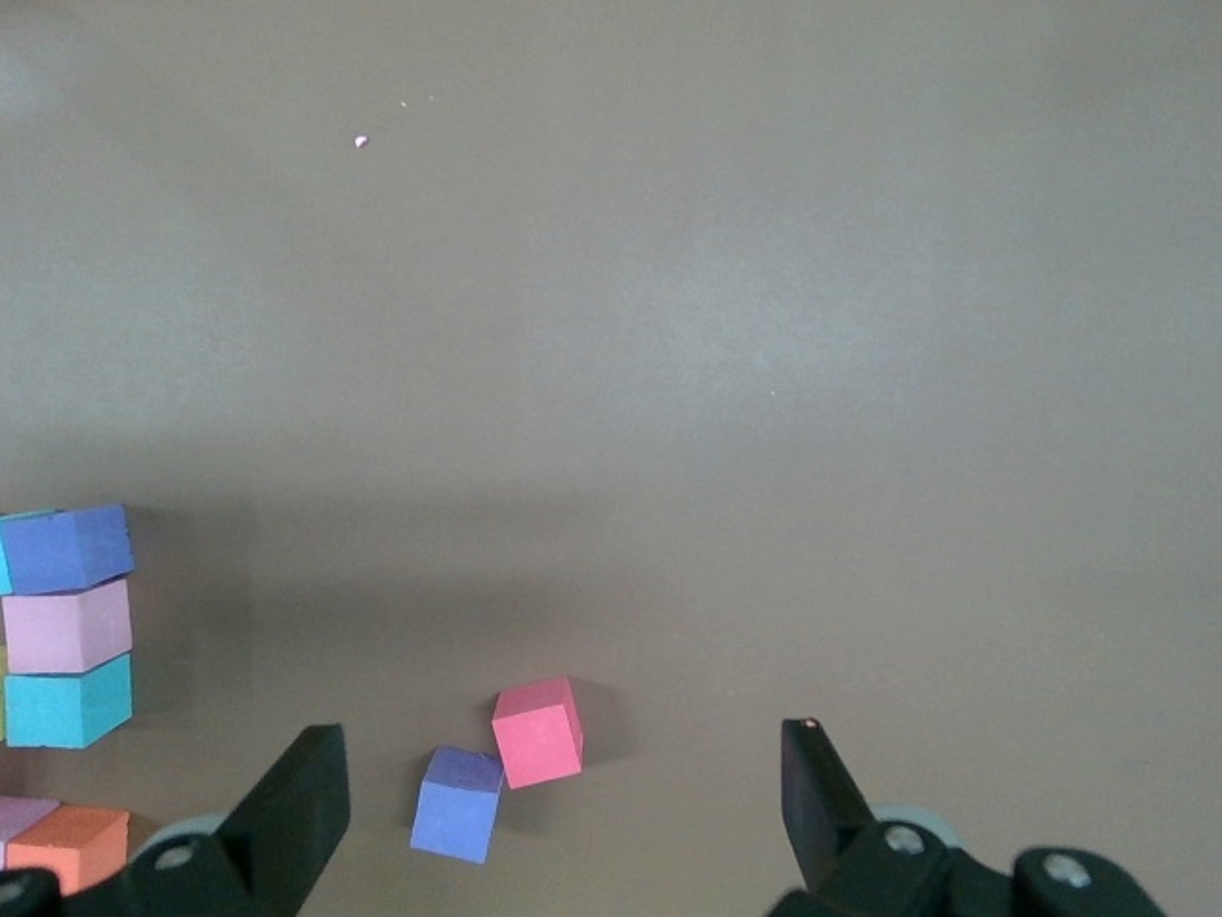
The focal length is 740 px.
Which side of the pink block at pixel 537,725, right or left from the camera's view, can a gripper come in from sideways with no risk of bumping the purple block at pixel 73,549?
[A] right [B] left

[A]

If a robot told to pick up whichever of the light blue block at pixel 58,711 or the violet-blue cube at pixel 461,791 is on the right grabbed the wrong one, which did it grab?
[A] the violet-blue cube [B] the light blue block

[B]

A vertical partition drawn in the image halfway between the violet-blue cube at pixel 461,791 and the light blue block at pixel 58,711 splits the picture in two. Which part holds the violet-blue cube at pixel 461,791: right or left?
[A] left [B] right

[B]

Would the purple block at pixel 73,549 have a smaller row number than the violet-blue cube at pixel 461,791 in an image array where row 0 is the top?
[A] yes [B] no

[A]

